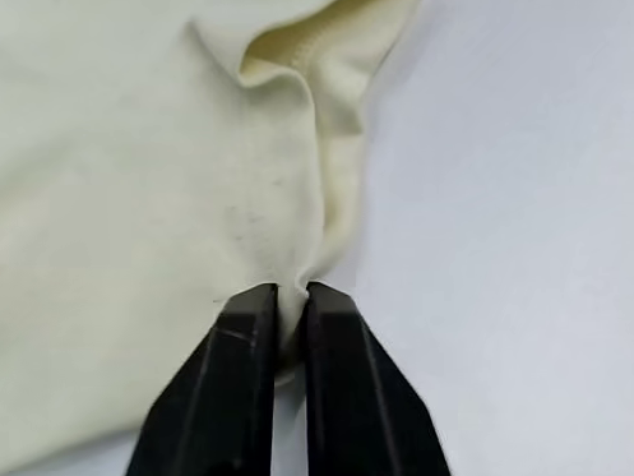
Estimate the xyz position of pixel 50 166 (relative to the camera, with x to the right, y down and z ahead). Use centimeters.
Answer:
(-8.5, -2.3, 12.1)

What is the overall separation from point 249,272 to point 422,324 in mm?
44

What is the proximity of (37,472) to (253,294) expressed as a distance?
0.078m

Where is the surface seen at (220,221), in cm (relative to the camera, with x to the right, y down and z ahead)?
(-2.6, -0.4, 10.2)

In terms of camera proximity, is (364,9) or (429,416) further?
(364,9)

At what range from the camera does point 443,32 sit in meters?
0.113

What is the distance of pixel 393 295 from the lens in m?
0.097

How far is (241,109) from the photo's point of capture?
10.8cm

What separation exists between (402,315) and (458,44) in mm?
76

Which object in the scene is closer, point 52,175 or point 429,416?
point 429,416

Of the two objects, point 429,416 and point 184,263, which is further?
point 184,263

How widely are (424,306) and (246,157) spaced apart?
0.196 ft

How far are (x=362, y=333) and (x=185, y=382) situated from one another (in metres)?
0.032

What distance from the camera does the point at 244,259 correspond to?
3.81 inches

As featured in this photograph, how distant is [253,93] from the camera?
0.354ft

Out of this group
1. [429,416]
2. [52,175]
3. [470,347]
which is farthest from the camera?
[52,175]

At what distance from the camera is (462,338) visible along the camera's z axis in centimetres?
9.2

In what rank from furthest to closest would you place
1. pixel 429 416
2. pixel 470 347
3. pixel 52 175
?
pixel 52 175
pixel 470 347
pixel 429 416

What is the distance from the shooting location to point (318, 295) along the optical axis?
7.7 cm

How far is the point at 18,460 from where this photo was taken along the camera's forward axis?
0.298ft

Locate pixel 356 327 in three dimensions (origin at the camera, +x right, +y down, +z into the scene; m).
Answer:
(0.007, 0.017, 0.071)

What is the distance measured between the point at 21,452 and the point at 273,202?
9.1 centimetres

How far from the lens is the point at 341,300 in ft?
0.249
